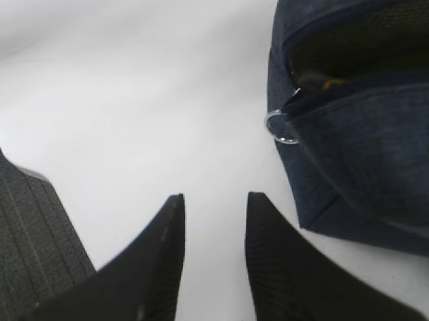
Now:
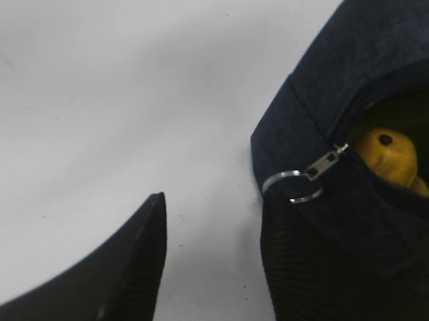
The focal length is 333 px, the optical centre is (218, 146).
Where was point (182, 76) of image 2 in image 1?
[246, 42]
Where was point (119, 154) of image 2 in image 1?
[194, 91]
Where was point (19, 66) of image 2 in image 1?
[142, 37]
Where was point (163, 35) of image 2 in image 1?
[238, 14]
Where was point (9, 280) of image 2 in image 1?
[124, 149]
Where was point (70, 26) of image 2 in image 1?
[176, 12]
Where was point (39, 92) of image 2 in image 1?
[152, 53]
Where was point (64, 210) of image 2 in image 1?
[157, 119]
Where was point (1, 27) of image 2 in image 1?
[135, 14]
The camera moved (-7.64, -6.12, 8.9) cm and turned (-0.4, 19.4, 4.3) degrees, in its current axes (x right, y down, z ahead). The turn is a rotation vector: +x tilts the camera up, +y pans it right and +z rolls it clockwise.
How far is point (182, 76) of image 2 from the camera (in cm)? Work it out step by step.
In image 1: (246, 42)
Lens distortion: small
Without the rotation = (246, 42) rotated by (0.4, -19.4, -4.3) degrees = (123, 38)
Disparity in x = 123 - 182 = -59 px
Pixels from centre = 123 - 218 = -95 px
Depth = (focal length * move right - pixels from centre * move ahead) / disparity = (333 * (-7.64) - (-95) * 8.9) / (-59) = (-2544.12 - (-845.5)) / (-59) = -1698.62 / (-59) = 28.8 cm
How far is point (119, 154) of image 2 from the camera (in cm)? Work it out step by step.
In image 1: (194, 91)
Lens distortion: small
Without the rotation = (194, 91) rotated by (0.4, -19.4, -4.3) degrees = (68, 90)
Disparity in y = 90 - 154 = -64 px
Pixels from centre = 90 - 146 = -56 px
Depth = (focal length * move down - pixels from centre * move ahead) / disparity = (333 * (-6.12) - (-56) * 8.9) / (-64) = (-2037.96 - (-498.4)) / (-64) = -1539.56 / (-64) = 24.1 cm
